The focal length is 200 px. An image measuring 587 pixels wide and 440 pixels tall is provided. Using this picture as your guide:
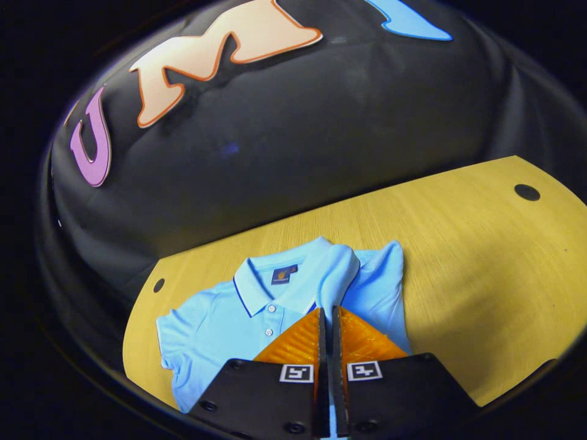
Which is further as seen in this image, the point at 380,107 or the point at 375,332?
the point at 380,107

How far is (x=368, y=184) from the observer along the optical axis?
331 millimetres

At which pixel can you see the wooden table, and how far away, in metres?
[474, 256], 0.153 metres

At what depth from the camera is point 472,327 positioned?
9.8 centimetres

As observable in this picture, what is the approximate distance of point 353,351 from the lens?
0.071m

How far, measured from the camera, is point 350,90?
0.219 metres

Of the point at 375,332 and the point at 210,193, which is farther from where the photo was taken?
the point at 210,193

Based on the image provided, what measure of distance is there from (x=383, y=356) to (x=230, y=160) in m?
0.337

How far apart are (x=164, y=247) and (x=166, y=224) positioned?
0.093 m

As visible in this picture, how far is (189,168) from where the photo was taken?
0.309 metres

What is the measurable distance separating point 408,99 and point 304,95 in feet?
0.546

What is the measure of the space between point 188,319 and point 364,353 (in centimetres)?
31.8

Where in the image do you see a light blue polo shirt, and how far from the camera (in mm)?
[224, 318], 239 mm

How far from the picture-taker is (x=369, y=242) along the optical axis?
0.254m

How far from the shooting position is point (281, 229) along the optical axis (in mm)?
367

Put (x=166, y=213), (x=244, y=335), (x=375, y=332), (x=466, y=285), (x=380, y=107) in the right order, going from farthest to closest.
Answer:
(x=166, y=213), (x=380, y=107), (x=244, y=335), (x=466, y=285), (x=375, y=332)

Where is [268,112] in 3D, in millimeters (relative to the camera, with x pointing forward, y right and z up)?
(250, -44, 179)

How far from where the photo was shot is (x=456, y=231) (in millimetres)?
194

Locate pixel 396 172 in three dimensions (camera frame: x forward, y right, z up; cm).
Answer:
(31.1, 18.4, 10.1)
